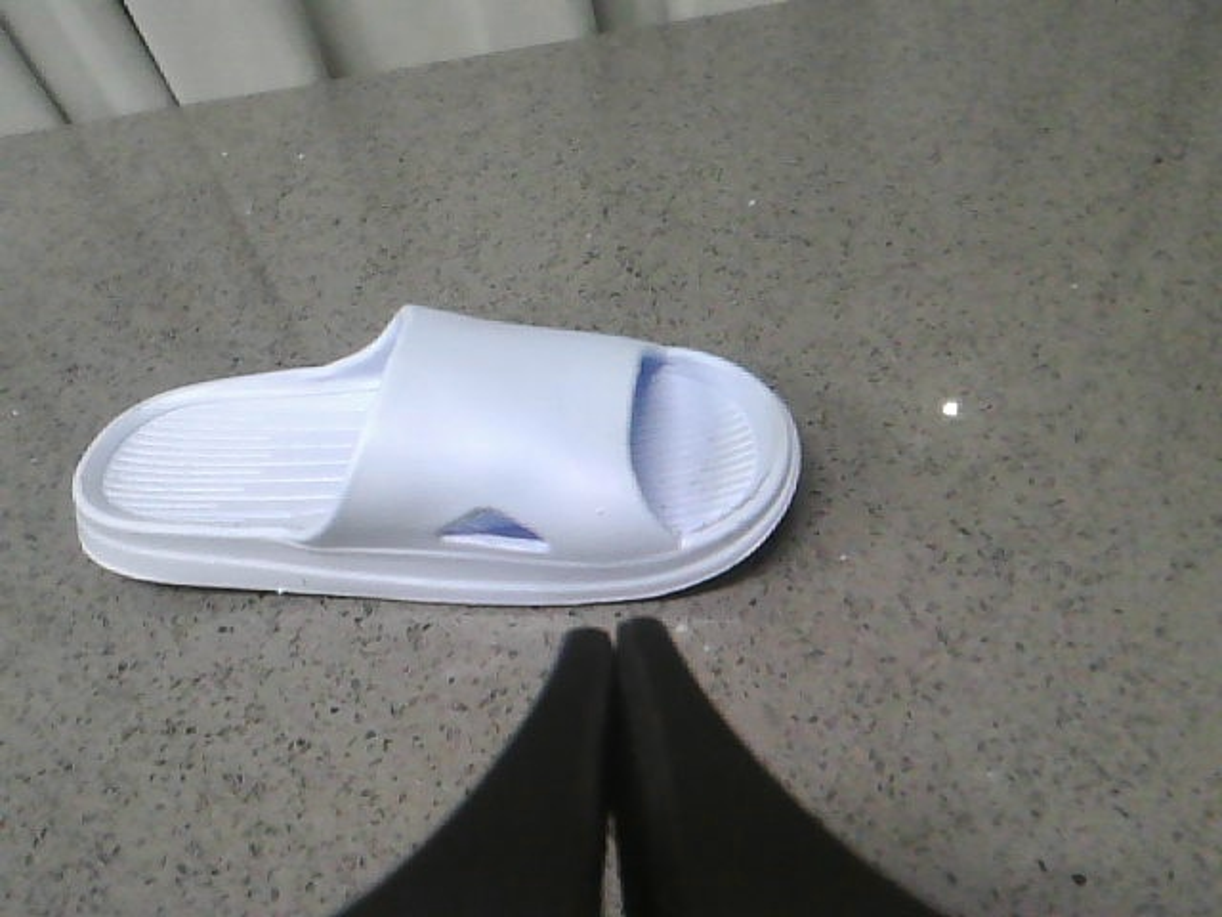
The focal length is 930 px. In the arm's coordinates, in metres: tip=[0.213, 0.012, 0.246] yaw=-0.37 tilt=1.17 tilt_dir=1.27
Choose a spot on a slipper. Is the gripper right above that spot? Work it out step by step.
Slipper: at (468, 459)
Going straight down, the gripper lands: below the picture
Gap right in the picture ~ -0.055 m
Gap up in the picture ~ 0.123 m
Picture right, in the arm's axes = (cos(yaw), sin(yaw)) = (cos(-0.37), sin(-0.37)) = (0.932, -0.362)
Picture up, in the arm's axes = (-sin(yaw), cos(yaw)) = (0.362, 0.932)
Move = gap right * picture right + gap up * picture up = -0.055 * (0.932, -0.362) + 0.123 * (0.362, 0.932) = (-0.007, 0.135) m
Target = tip + move = (0.213, 0.012) + (-0.007, 0.135) = (0.206, 0.147) m
Length of the move = sqrt((-0.007)**2 + 0.135**2) = 0.135 m
Lined up (within 0.02 m)? 0.135 >= 0.02, so no
